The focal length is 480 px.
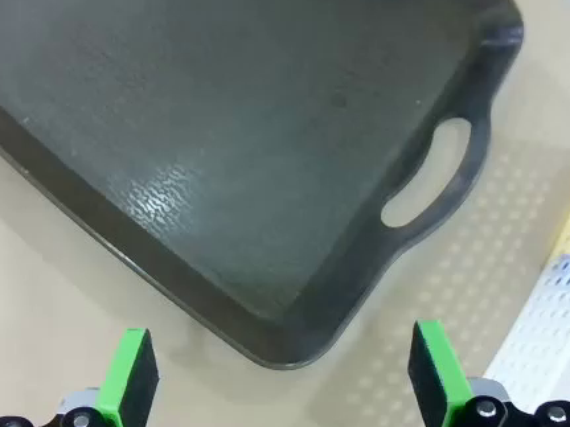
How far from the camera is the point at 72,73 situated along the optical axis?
0.826ft

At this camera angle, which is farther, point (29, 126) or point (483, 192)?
point (483, 192)

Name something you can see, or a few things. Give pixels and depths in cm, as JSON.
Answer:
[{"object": "tray", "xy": [184, 111], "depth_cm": 26.1}]

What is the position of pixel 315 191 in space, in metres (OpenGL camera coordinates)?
(0.017, 0.013, -0.270)

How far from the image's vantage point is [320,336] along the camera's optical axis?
24.1 cm

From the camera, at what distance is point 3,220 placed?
24.1 cm

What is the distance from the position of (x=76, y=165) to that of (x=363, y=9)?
0.201 meters

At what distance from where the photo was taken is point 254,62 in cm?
27.1

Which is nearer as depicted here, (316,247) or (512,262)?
(316,247)

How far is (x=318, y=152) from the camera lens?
27.2 cm

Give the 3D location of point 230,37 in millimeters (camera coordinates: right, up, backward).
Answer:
(-32, 104, -270)

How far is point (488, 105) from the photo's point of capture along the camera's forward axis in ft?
0.879

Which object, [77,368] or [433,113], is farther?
[433,113]

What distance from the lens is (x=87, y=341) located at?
0.795 feet

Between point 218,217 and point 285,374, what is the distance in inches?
3.75

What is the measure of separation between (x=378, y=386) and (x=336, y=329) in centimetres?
6.0

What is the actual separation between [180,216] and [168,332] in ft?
0.210

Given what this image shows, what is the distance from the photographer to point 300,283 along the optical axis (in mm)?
263
